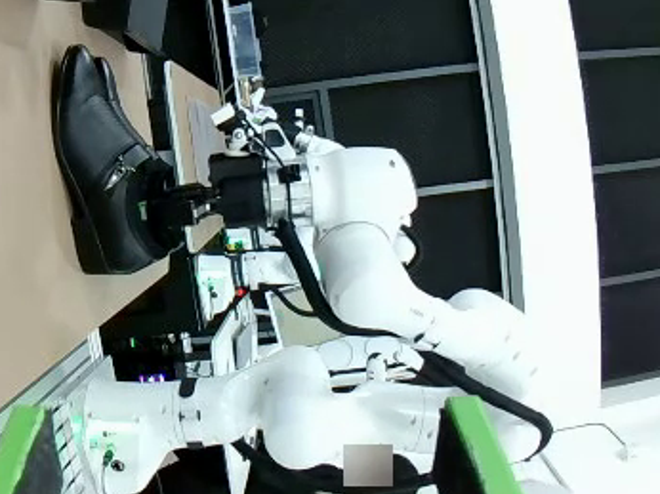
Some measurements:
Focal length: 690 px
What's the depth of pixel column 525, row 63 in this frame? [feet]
14.6 ft
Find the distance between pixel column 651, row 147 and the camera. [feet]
14.8 ft
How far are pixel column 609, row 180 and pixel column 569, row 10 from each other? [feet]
3.9 ft
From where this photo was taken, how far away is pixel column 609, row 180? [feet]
15.0 ft
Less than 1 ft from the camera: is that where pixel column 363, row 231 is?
no
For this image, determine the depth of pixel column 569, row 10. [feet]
14.4 ft
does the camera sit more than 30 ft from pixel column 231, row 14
no
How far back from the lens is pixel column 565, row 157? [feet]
14.9 ft
